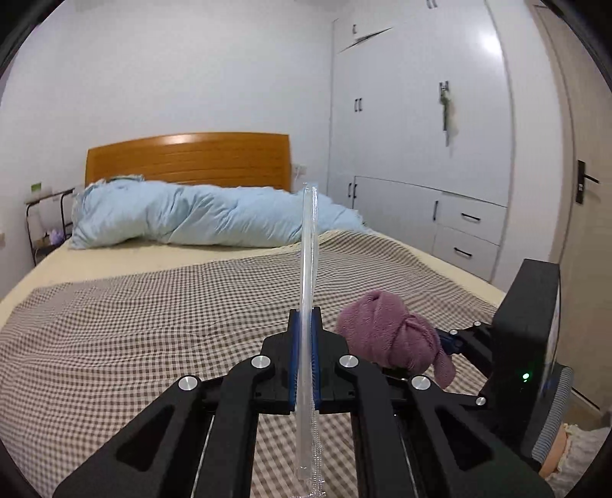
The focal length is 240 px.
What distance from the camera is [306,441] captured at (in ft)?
0.27

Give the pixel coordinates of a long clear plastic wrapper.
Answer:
[309, 245]

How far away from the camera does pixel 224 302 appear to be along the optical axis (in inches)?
19.94

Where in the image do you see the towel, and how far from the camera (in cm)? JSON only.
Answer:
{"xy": [389, 333], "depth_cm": 17.3}

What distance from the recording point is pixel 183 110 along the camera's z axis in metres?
1.43

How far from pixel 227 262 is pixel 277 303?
0.28 meters

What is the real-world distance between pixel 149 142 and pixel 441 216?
2.09 metres

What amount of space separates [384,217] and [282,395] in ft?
5.60

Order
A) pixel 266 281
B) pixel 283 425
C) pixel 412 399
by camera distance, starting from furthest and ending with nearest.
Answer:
pixel 266 281, pixel 283 425, pixel 412 399

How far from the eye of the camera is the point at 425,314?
0.48m

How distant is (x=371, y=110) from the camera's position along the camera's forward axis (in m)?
1.51

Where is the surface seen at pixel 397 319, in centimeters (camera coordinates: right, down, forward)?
(7.7, 5.1, 17.8)

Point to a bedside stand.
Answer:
(46, 214)

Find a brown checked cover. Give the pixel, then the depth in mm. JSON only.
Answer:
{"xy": [152, 326], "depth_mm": 391}

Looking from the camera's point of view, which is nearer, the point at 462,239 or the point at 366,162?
the point at 462,239

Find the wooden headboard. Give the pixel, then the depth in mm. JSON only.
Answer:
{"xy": [187, 161], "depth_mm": 1542}

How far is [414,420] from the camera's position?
0.167 feet

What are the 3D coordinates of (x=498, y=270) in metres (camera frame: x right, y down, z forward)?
(1.004, 0.067, 0.905)

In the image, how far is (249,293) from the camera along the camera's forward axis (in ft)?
1.81

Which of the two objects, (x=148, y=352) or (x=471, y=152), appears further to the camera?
(x=471, y=152)

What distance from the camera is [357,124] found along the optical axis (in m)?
1.70

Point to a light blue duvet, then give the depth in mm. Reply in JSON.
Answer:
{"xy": [199, 214], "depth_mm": 783}

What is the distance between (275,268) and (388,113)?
4.731ft
